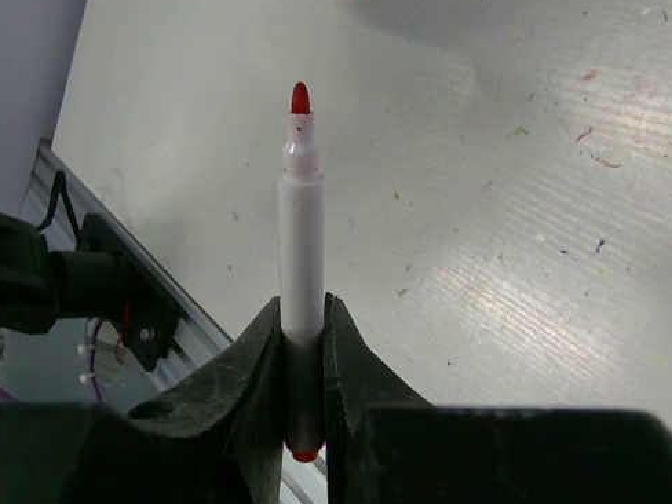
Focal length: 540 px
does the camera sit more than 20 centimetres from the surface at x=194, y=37 Yes.
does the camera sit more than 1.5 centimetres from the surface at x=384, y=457 Yes.
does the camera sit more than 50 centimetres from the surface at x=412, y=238 No.
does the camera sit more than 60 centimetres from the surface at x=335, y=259 No.
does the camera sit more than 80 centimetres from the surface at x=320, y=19 No.
